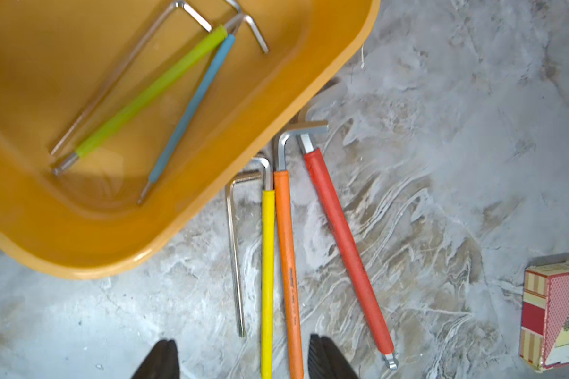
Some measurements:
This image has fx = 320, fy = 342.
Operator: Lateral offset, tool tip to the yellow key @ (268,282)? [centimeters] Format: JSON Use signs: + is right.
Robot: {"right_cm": 1.7}
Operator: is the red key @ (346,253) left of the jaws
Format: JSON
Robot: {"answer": false}
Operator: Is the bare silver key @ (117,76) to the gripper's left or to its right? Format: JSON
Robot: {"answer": "left"}
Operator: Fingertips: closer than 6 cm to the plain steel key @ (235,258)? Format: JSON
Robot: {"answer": false}
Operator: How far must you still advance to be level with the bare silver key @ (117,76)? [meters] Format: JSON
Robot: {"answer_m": 0.148}
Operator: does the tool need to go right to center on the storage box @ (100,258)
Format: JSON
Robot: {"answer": false}
